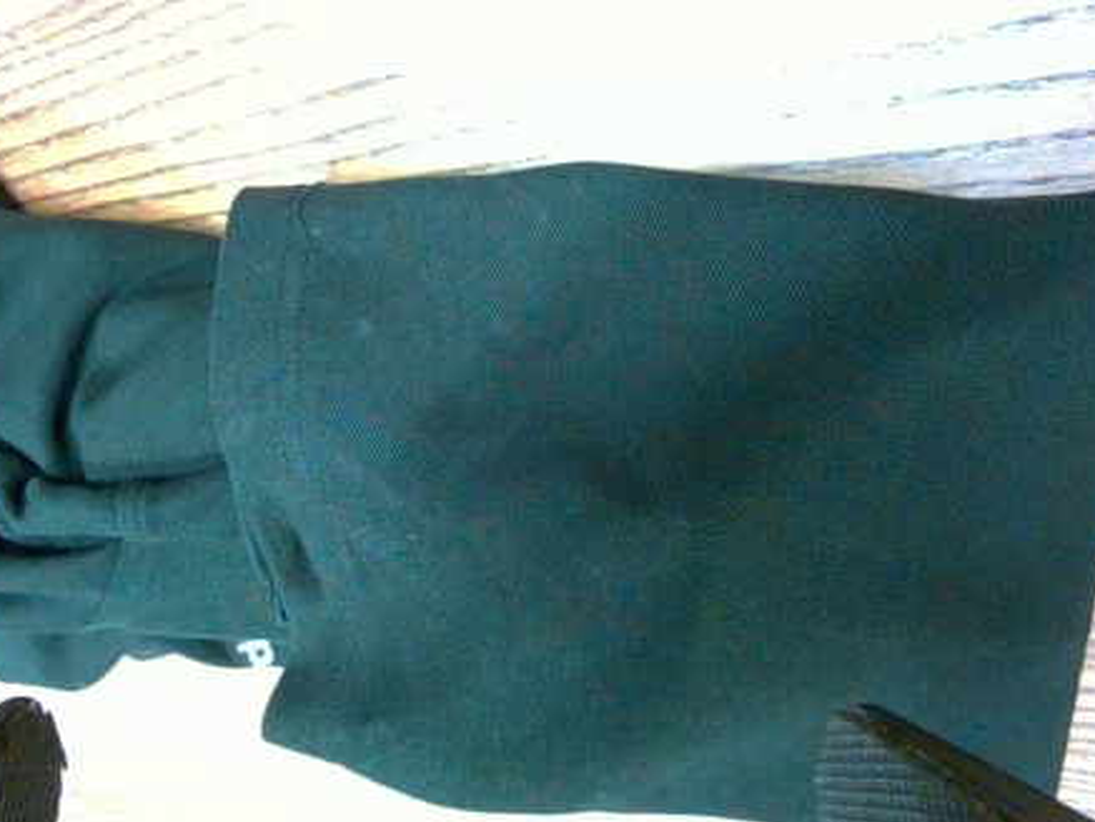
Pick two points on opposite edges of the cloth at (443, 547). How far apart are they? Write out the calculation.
Real size ≈ 14.5 cm
Edge pixels: (434, 799), (458, 178)
Size in pixels = √((458 − 434)² + (799 − 178)²) = 621 px
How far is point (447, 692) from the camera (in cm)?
19.4
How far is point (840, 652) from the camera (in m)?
0.170
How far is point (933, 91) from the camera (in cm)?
16.0
